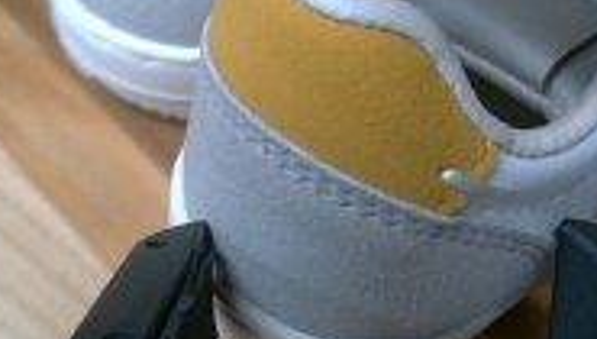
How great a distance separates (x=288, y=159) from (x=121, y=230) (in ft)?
0.23

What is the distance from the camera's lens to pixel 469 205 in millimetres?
84

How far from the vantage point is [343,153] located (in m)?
0.08

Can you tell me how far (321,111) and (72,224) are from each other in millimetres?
84

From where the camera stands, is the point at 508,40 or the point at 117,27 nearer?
the point at 508,40

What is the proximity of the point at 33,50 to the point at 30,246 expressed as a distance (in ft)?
0.16

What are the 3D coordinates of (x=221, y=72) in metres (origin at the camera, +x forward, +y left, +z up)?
(0.087, 0.009, 0.012)

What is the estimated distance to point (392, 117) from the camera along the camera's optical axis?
3.12 inches

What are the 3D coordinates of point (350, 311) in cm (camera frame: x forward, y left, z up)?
(9.2, -0.7, -1.9)

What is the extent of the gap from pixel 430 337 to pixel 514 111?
1.47 inches

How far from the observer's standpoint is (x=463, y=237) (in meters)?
0.09

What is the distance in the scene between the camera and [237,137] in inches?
3.40

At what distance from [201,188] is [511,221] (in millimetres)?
41

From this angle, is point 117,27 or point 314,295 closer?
point 314,295

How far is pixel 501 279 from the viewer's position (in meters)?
0.09

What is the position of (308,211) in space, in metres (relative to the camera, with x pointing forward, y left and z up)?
(0.085, -0.001, -0.005)

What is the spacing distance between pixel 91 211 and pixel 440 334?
81 millimetres

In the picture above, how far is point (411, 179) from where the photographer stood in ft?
0.27

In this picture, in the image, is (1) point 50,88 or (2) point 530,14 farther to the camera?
(1) point 50,88

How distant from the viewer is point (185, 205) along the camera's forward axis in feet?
0.34

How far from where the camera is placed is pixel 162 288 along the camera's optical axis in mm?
78
